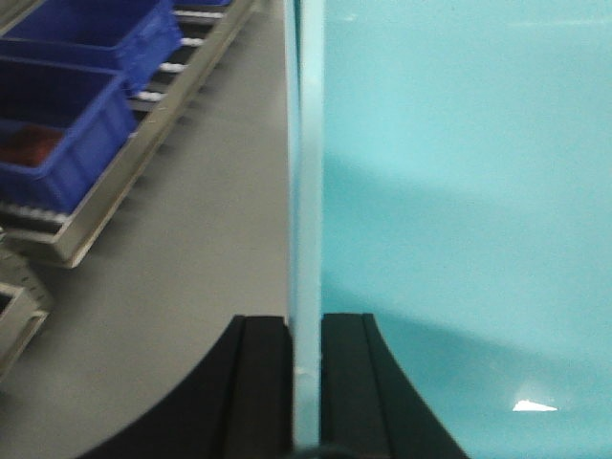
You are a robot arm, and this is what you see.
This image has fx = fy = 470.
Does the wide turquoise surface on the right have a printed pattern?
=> No, it looks plain, with only soft shading and a small bright glare.
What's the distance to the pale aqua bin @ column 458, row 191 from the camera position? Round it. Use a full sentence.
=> The depth at the pale aqua bin @ column 458, row 191 is 8 inches.
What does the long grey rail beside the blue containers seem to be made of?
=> Metal
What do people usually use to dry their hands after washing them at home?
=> A towel
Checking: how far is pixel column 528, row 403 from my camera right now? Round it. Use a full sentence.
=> Seen from the camera, pixel column 528, row 403 lies at a depth of 8 inches.
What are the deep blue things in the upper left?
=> They look like open-topped storage bins.
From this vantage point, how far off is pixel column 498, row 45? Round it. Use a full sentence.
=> Looking through the camera, pixel column 498, row 45 is about 8 inches away.
